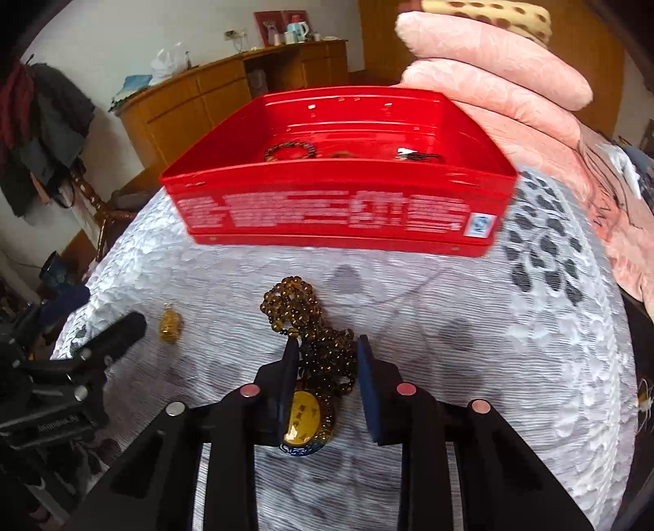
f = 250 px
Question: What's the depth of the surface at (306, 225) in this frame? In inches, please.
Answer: 6.3 inches from the camera.

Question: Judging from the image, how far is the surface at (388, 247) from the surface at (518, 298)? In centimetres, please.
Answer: Looks like 9.9 centimetres.

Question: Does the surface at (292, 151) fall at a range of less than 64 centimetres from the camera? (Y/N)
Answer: Y

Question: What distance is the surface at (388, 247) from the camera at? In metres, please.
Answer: About 0.165 metres from the camera.

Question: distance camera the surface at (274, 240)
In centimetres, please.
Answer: It's about 17.6 centimetres away.

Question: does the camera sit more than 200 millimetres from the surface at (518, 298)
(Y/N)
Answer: N

